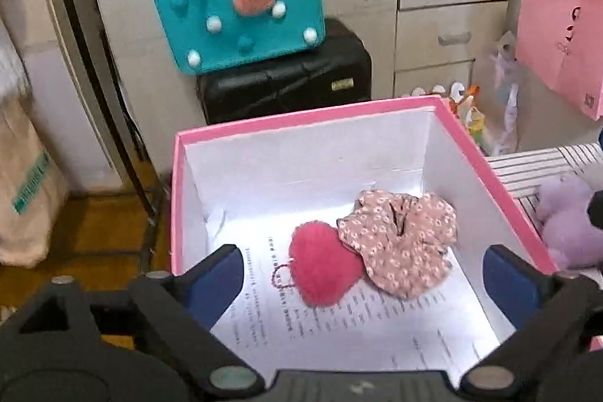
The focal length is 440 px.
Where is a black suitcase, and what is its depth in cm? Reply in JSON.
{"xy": [331, 73], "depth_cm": 86.4}
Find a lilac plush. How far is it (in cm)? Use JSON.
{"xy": [576, 245], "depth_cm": 33.0}
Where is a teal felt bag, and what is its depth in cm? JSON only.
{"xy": [247, 1], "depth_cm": 70.6}
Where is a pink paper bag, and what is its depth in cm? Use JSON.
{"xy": [573, 33], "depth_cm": 81.7}
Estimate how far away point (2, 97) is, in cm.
83.8
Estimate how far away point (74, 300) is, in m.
0.08
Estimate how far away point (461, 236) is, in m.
0.34
